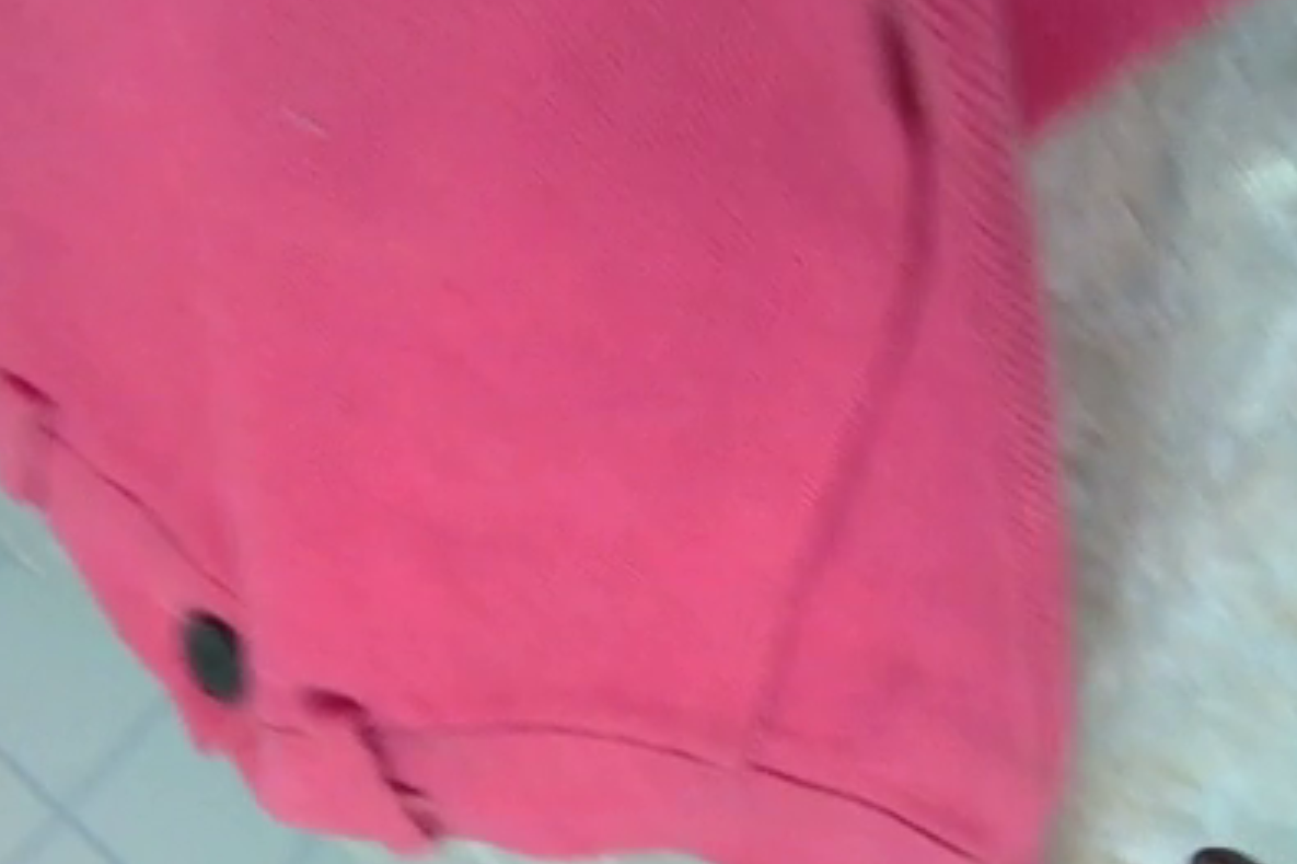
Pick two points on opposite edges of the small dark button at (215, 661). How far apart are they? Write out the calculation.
Real size ~ 2.1 cm
Edges: (203, 613), (226, 703)
Size in the image = sqrt((226 - 203)**2 + (703 - 613)**2) = 93 px
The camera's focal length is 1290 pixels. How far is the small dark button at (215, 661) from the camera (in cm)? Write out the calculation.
Distance = focal length * real size / size in the image = 1290 * 2.1 / 93 = 29.1 cm
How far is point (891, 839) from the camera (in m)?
0.208
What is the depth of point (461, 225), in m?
0.178
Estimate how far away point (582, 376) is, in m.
0.183
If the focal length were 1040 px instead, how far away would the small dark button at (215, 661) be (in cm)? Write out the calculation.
Distance = focal length * real size / size in the image = 1040 * 2.1 / 93 = 23.5 cm
